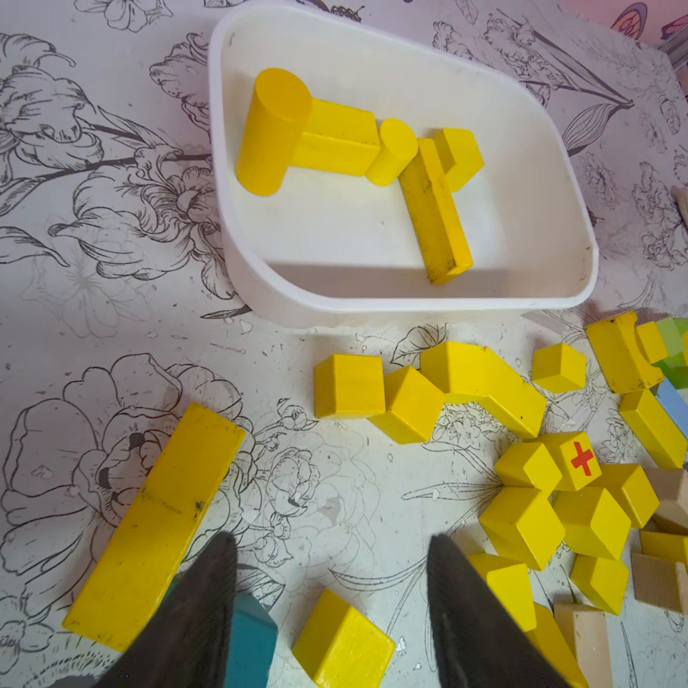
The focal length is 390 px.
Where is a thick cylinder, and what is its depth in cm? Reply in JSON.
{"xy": [274, 131], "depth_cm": 19.6}
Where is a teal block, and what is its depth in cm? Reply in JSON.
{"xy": [252, 644], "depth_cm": 14.8}
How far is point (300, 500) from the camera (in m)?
0.204
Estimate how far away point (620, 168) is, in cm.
44.1
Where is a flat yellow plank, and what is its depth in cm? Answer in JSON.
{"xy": [160, 523], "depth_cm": 16.4}
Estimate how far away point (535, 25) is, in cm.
45.3
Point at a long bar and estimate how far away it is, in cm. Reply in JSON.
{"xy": [434, 211], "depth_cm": 26.4}
